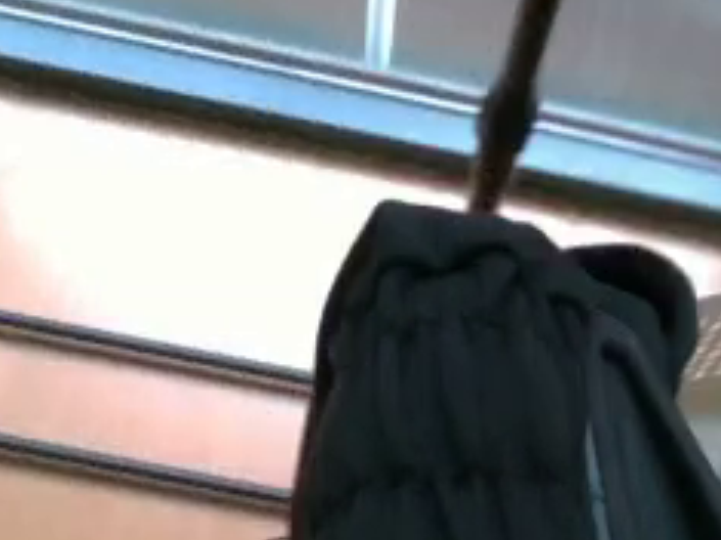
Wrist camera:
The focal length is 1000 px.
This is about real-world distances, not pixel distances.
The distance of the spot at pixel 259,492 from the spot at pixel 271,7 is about 0.62 m.
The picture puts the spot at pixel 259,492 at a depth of 1.23 m.
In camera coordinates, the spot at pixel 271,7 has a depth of 1.35 m.
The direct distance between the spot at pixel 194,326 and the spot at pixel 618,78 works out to 0.64 m.
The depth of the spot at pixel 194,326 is 1.32 m.
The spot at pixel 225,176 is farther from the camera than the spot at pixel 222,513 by 0.18 m.
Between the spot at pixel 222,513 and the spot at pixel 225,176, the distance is 0.47 m.
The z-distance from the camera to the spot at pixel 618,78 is 1.32 m.
